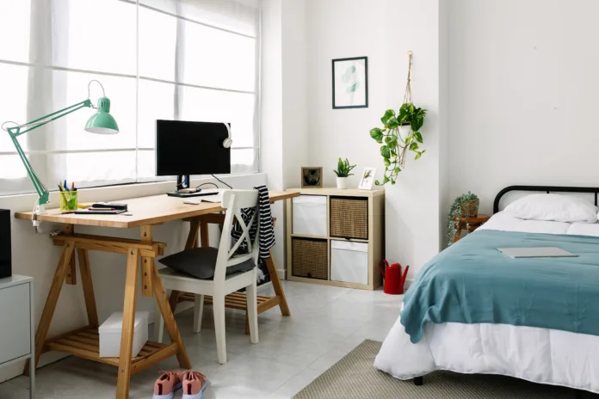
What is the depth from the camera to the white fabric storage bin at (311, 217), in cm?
476.2
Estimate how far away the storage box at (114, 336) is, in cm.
276.8
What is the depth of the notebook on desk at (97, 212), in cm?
277.5
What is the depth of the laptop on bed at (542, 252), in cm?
285.2
